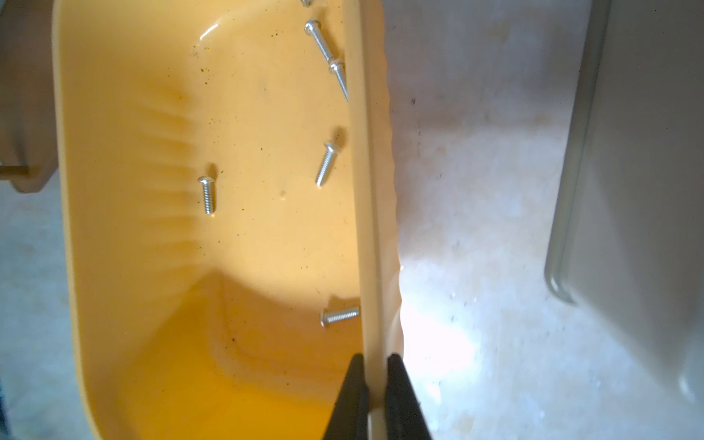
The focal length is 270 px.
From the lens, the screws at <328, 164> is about 15.1cm away.
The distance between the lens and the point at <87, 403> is 12.6cm.
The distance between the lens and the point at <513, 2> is 15.8cm.
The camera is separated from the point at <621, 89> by 14.8cm.
